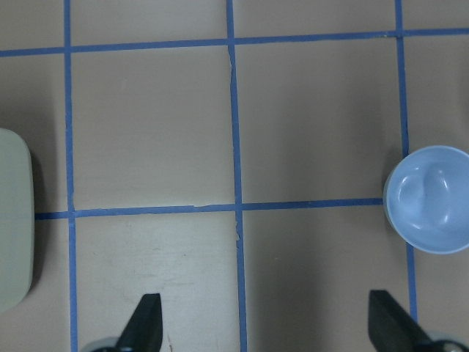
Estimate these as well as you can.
> Need to know: does aligning with the blue bowl at pixel <426, 198> require a leftward move of the jaws?
No.
> Would moving the gripper 10 cm in its pointing direction leave it still before the blue bowl at pixel <426, 198>?
Yes.
